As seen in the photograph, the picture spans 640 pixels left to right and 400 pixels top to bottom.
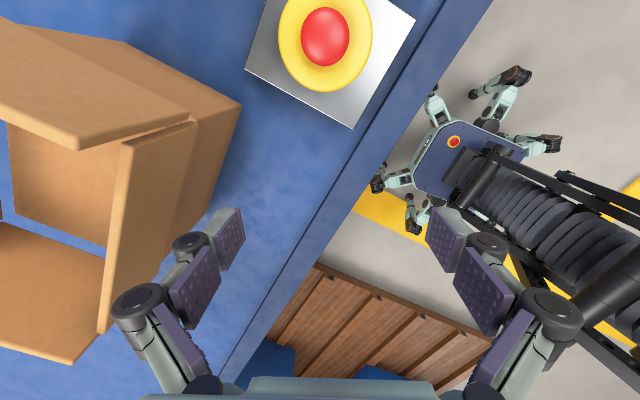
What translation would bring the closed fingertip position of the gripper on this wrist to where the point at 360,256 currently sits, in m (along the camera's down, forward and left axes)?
(0.362, 1.445, -0.261)

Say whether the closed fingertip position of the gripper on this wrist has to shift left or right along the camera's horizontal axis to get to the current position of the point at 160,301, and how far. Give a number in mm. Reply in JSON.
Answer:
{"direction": "left", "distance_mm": 62}

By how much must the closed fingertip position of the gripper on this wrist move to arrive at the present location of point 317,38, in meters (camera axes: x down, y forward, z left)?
(-0.155, 0.070, 0.010)

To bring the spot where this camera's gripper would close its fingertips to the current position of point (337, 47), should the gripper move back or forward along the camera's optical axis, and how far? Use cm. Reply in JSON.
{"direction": "forward", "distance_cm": 7.2}

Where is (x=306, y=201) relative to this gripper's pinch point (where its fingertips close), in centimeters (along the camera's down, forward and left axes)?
(-1.1, 25.5, 3.0)

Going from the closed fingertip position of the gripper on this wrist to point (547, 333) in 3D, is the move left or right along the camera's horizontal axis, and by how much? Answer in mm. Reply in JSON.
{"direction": "right", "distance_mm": 59}

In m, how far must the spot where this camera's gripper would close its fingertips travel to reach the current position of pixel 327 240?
0.276

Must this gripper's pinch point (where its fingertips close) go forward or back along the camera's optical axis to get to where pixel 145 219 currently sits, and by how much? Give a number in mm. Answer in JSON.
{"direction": "forward", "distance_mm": 54}

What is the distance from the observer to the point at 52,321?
0.214 m

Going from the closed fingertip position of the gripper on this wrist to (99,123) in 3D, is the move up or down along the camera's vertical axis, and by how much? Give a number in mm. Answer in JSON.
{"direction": "up", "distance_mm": 53}

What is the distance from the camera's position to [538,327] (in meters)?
0.069

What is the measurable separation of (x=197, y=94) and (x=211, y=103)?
0.066ft

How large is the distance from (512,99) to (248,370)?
198.4 cm

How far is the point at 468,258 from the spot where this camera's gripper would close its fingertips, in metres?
0.068

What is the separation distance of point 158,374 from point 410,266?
172.2 centimetres

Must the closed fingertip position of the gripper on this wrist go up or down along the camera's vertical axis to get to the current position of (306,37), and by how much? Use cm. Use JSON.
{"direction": "up", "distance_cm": 15.6}

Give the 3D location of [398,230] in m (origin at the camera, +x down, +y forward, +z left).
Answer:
(0.187, 1.465, -0.482)

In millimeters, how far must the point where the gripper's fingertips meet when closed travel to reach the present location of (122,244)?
160

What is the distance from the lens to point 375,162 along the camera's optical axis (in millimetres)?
344

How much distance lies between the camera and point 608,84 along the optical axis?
3.549 ft
